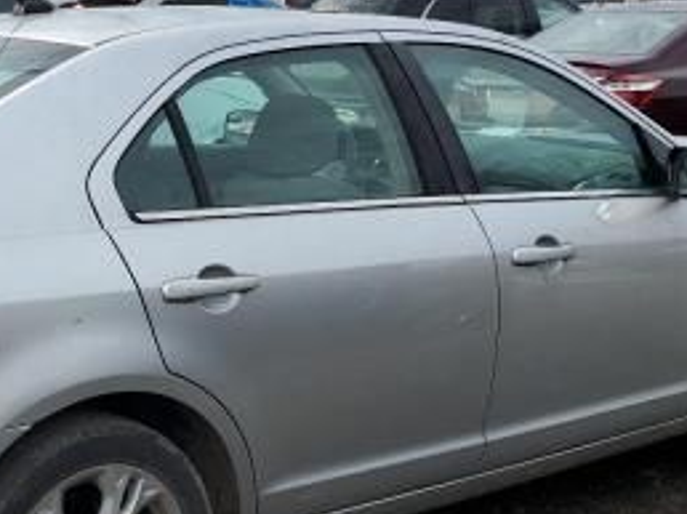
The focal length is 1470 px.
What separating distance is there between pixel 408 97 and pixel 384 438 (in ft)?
3.02

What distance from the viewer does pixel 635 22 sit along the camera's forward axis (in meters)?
11.0

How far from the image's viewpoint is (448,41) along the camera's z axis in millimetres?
4230

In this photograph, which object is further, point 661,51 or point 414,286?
point 661,51

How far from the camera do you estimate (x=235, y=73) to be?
12.0 ft

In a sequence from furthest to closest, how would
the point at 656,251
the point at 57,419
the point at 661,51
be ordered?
1. the point at 661,51
2. the point at 656,251
3. the point at 57,419

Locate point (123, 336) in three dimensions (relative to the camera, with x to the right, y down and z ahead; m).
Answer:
(-0.46, 0.17, 3.08)

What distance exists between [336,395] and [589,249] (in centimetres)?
102

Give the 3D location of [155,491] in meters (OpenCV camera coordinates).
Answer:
(-0.41, 0.51, 3.20)

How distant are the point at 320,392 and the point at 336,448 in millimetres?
180

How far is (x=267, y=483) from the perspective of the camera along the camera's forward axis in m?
3.46

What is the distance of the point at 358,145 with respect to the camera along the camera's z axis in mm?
3854

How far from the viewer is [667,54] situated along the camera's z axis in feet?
34.4

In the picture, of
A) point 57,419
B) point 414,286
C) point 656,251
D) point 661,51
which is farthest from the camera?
point 661,51

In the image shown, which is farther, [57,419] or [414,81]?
[414,81]

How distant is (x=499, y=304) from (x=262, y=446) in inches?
33.0

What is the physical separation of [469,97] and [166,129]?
1116mm

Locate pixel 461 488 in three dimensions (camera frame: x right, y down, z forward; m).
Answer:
(0.32, 0.62, 4.00)

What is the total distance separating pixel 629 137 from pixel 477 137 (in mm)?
665

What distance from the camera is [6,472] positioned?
9.58 ft

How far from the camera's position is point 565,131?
4.48 metres

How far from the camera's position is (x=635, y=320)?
438 centimetres
